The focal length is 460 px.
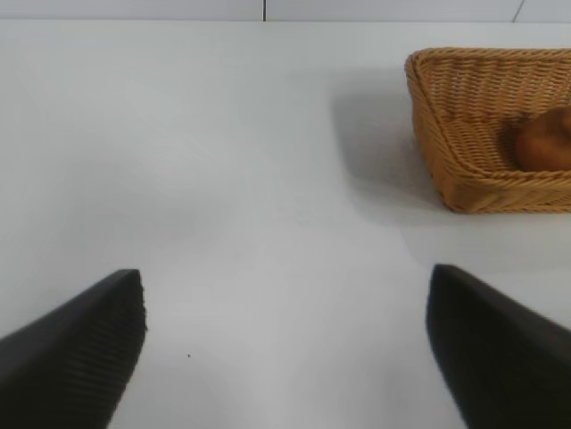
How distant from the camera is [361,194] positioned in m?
0.465

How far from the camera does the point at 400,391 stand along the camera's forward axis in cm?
33.6

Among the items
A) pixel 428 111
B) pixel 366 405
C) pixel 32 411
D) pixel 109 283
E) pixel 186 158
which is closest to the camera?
pixel 32 411

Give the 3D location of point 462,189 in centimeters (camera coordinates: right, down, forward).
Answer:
(15.1, -1.1, 40.9)

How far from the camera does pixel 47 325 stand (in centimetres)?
8.8

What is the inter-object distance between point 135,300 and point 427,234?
1.175ft

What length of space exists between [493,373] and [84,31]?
675 mm

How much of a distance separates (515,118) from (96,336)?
1.823 ft

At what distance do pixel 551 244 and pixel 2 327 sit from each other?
0.472 m

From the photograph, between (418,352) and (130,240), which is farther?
(130,240)

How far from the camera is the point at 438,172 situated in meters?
0.431

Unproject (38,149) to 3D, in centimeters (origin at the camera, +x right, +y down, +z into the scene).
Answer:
(-26.2, -5.5, 48.2)

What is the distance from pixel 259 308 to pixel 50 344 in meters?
0.299

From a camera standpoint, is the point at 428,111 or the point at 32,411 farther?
the point at 428,111

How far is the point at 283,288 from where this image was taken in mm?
386

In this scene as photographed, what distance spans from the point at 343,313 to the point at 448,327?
10.57 inches

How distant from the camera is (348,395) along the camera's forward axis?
33.2 centimetres

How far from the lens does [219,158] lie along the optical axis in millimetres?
487

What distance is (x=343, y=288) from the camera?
390mm

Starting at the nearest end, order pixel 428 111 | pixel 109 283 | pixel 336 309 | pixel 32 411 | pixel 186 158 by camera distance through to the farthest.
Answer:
pixel 32 411
pixel 109 283
pixel 336 309
pixel 428 111
pixel 186 158

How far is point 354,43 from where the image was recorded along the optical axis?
649 mm

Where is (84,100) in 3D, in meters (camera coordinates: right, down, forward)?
(-0.239, -0.118, 0.537)

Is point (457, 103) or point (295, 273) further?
point (457, 103)
